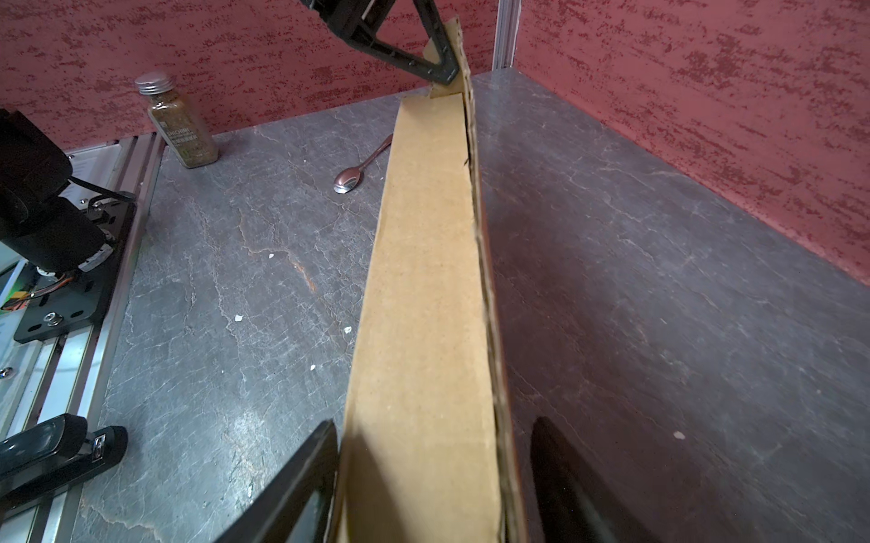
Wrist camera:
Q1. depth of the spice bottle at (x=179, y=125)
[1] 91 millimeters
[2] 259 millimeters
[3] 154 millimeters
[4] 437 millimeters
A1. 4

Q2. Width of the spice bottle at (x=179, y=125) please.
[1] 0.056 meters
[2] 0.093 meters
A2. 1

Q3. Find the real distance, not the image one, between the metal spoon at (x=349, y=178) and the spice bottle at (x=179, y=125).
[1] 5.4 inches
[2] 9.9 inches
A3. 2

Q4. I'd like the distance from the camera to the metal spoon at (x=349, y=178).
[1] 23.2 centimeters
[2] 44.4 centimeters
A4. 2

